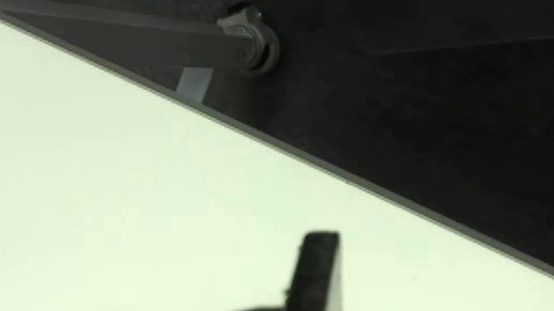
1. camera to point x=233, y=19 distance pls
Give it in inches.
52.5 in
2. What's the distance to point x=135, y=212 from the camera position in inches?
20.7 in
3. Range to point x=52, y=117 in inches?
21.4 in
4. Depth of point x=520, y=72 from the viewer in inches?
48.5 in
